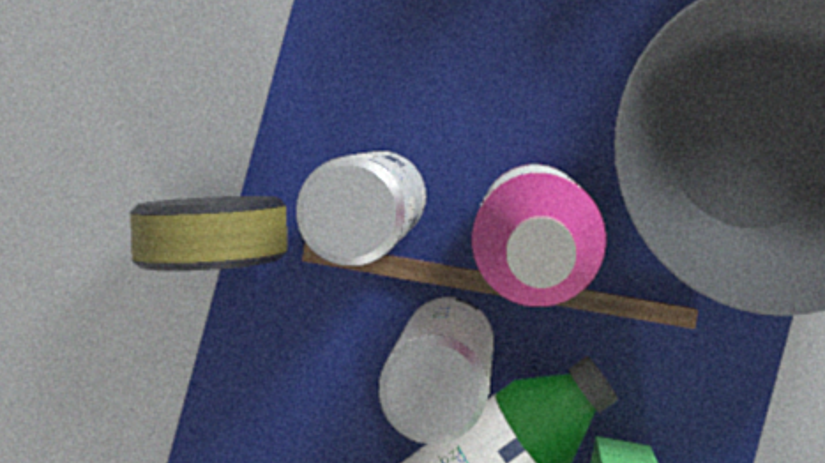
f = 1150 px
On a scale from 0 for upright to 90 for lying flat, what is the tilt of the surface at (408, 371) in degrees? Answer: Approximately 90 degrees
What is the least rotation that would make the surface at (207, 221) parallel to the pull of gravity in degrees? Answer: Approximately 76 degrees
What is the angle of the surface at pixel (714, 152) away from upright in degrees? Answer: Approximately 90 degrees
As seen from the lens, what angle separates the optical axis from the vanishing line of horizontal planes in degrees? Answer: Approximately 83 degrees
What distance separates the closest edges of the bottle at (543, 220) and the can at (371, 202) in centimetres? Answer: Approximately 3 cm
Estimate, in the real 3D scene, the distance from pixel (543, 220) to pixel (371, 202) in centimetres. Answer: Approximately 10 cm
